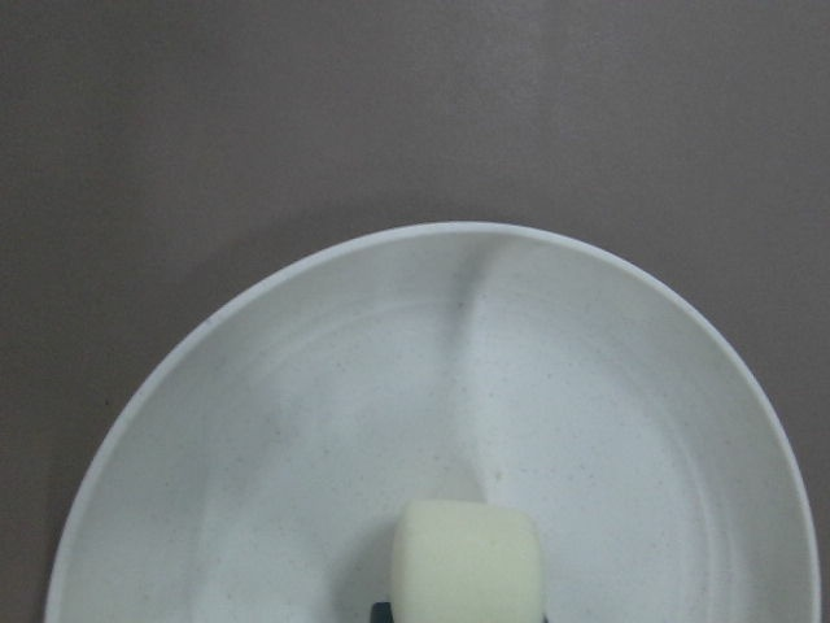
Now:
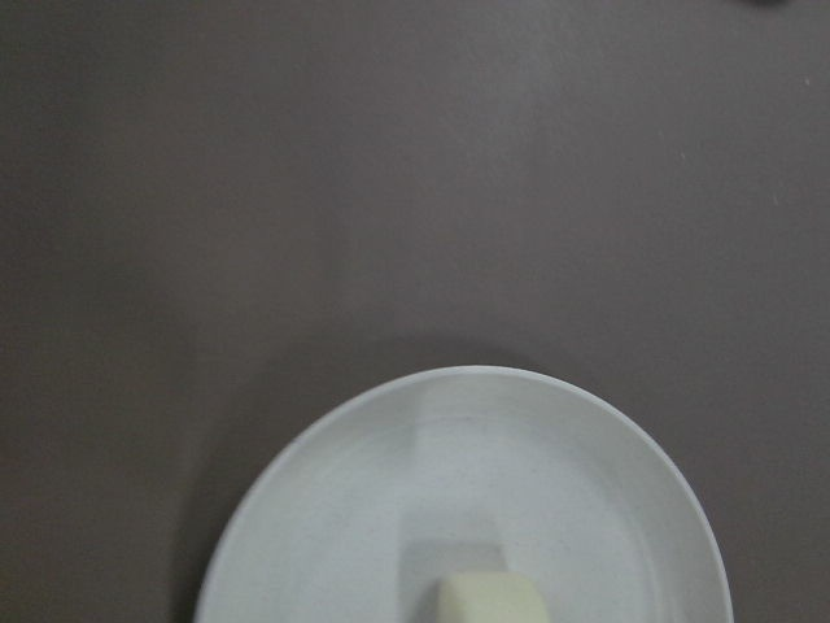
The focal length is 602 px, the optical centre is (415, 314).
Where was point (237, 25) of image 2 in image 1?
out of view
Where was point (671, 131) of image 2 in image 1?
out of view
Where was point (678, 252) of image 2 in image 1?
[750, 125]
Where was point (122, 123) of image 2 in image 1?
out of view
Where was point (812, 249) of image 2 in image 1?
out of view
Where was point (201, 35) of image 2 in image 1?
out of view
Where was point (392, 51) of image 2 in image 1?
out of view
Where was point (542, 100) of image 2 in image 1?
out of view
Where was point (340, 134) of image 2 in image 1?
out of view
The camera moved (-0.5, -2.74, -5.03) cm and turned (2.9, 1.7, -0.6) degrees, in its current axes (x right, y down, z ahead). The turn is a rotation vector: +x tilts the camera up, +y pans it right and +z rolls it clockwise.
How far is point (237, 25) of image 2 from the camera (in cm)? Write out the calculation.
Match in image 1: out of view, so can't triangulate
Depth ≈ 23.8 cm
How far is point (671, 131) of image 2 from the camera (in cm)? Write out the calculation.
Match in image 1: out of view, so can't triangulate
Depth ≈ 27.5 cm
